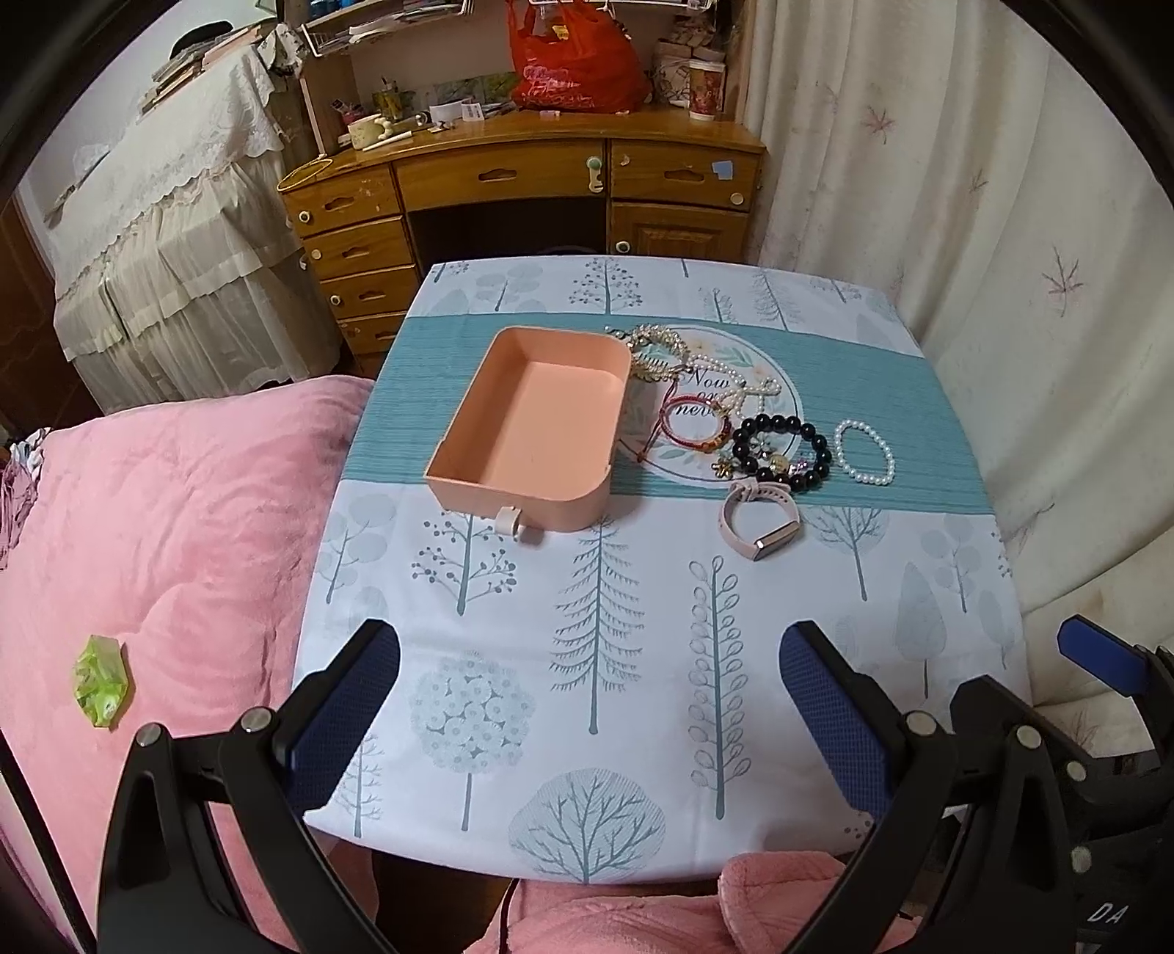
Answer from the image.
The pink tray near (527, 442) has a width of 13.5 cm.
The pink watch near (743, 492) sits 34.4 cm from the camera.
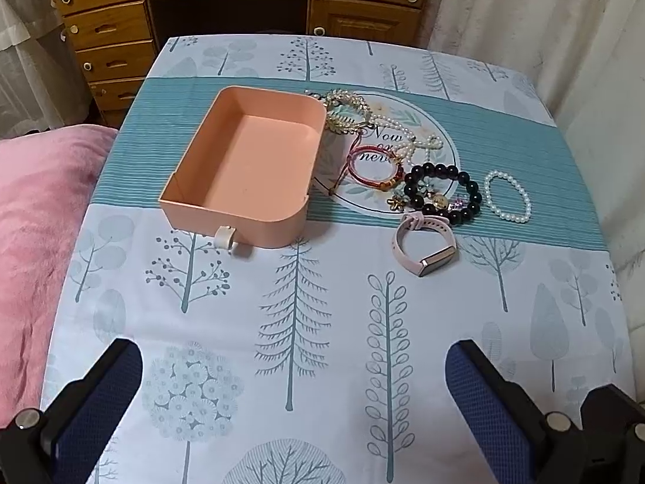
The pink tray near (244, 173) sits 38.6 cm from the camera.
